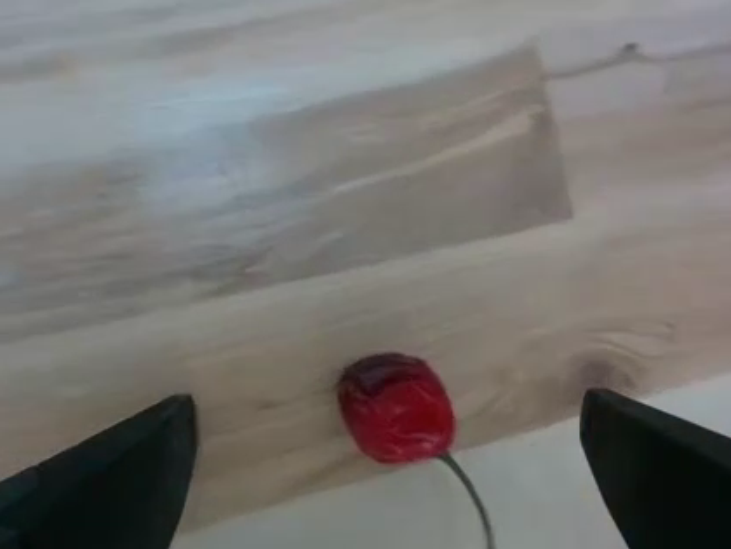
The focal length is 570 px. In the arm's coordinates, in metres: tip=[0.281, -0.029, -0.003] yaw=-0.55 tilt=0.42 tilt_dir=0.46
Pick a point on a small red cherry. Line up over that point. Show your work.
Small red cherry: at (394, 410)
Going straight down, the gripper lands at: (386, 418)
Gap right in the image ≈ 0.000 m
Gap up in the image ≈ 0.002 m
Image right, in the arm's axes = (cos(yaw), sin(yaw)) = (cos(-0.55), sin(-0.55)) = (0.853, -0.523)
Image up, in the arm's axes = (-sin(yaw), cos(yaw)) = (0.523, 0.853)
Move = gap right · image right + gap up · image up = 0.000 · (0.853, -0.523) + 0.002 · (0.523, 0.853) = (0.001, 0.002) m
Goal = tip + move = (0.281, -0.029) + (0.001, 0.002) = (0.282, -0.027) m
Distance to move = √(0.001² + 0.002²) = 0.002 m
Lined up to begin with (within 0.02 m)? 0.002 < 0.02, so yes
